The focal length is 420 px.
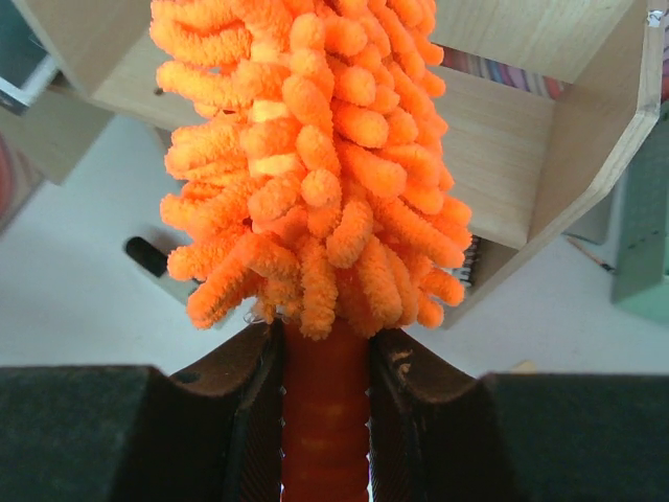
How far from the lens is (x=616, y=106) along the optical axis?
9.09 inches

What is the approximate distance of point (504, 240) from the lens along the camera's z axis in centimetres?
30.5

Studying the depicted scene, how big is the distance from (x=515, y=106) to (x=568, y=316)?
321 millimetres

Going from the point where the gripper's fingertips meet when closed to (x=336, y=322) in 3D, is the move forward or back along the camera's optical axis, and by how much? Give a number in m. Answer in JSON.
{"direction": "back", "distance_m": 0.044}

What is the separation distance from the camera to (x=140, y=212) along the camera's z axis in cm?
57.6

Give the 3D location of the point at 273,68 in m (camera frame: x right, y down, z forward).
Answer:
(-0.013, -0.042, 0.092)

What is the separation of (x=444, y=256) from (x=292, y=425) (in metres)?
0.060

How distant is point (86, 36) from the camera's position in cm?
31.6

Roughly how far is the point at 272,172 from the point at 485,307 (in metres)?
0.501

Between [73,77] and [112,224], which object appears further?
[112,224]

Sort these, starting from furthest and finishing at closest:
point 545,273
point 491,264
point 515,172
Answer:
point 545,273
point 491,264
point 515,172

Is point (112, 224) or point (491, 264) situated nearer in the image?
point (491, 264)

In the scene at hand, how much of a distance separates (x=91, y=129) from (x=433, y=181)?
0.648 metres

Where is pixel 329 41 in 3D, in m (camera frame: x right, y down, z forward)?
(-0.001, -0.049, 0.094)

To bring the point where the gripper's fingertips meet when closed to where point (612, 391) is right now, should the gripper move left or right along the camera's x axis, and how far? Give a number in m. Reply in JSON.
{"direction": "right", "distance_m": 0.024}

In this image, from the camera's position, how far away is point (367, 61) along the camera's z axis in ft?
0.323

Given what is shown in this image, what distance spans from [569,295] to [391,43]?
0.545 metres

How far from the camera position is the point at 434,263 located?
119 millimetres

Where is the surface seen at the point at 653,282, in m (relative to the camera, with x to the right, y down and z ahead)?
(0.376, 0.032, 0.482)

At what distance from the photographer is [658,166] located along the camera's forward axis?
56.7 cm

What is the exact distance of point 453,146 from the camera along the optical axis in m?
0.330

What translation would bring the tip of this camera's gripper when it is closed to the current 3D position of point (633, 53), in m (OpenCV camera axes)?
(0.173, -0.132, 0.084)

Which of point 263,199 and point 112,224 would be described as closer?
point 263,199

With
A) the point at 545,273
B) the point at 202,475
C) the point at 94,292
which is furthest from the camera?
the point at 545,273

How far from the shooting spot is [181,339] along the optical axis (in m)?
0.510

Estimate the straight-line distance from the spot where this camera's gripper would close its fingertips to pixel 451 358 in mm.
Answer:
407

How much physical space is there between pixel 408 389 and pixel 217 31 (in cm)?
9.3
